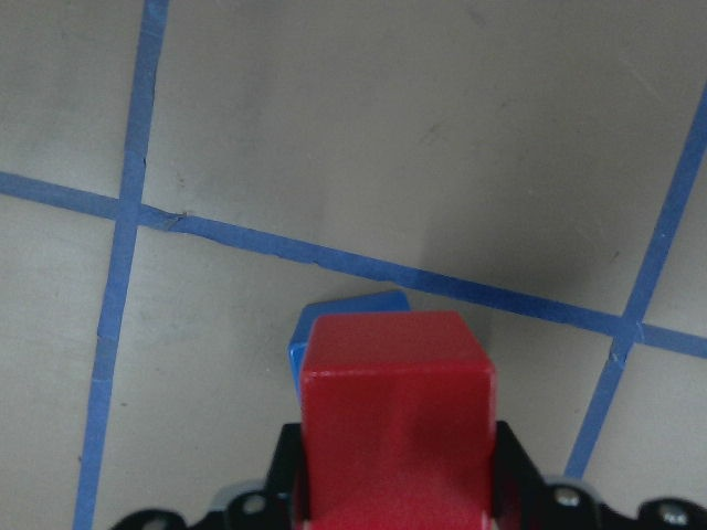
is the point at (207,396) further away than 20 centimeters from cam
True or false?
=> True
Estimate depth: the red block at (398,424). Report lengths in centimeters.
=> Looks like 13.4 centimeters.
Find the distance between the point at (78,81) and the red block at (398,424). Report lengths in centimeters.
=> 19.6 centimeters
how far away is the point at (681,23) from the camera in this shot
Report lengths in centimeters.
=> It's 21.2 centimeters away.
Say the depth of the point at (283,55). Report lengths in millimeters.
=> 216 millimeters, roughly.
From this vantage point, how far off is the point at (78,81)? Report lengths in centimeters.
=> It's 21.9 centimeters away.
